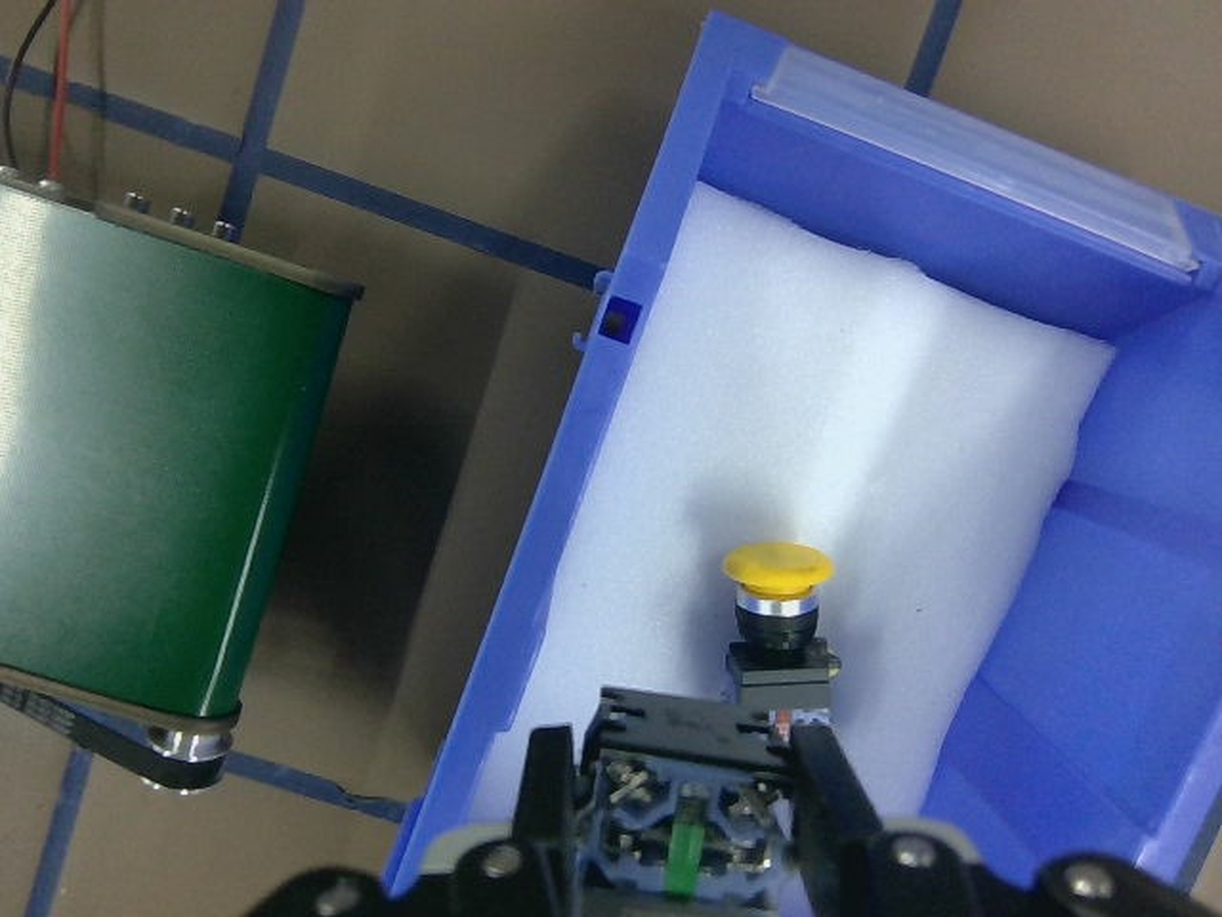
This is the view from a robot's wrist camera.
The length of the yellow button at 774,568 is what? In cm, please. Approx. 3.8 centimeters
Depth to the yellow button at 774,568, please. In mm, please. Approx. 309 millimeters
